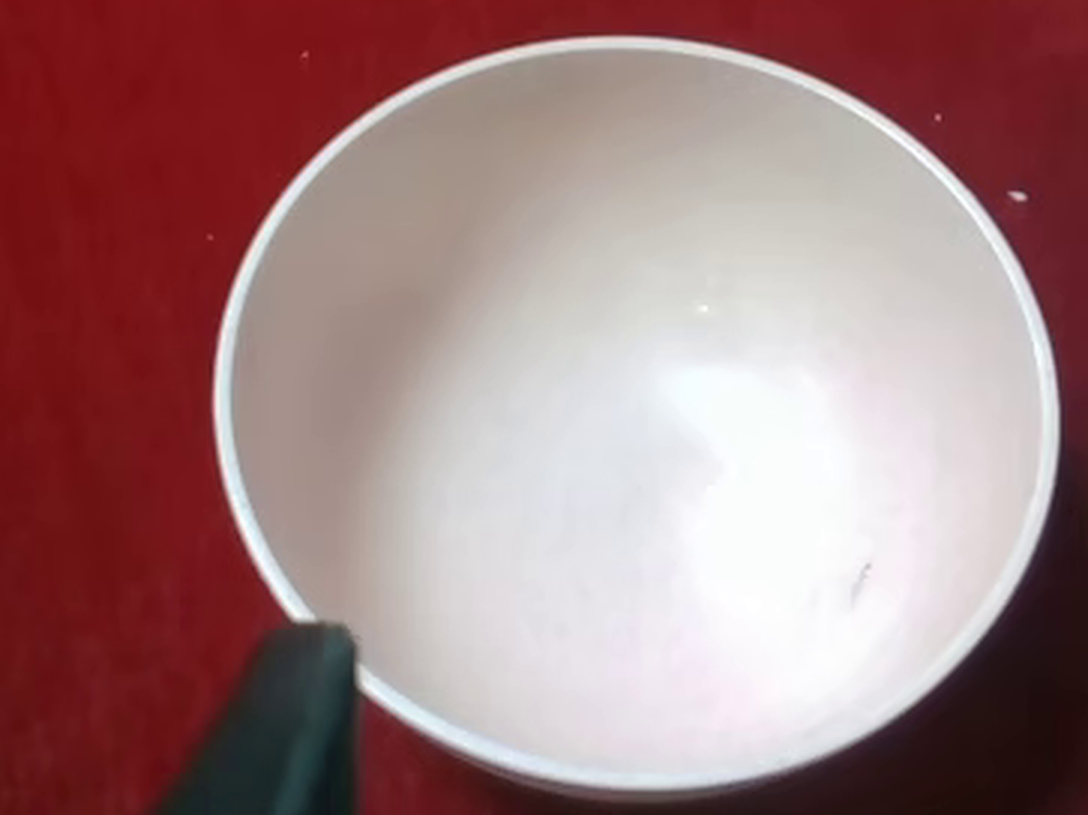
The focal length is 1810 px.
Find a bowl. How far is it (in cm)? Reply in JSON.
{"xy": [636, 397], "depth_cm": 37.2}
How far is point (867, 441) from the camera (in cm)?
35.3
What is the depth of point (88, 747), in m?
0.346
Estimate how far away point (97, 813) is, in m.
0.339
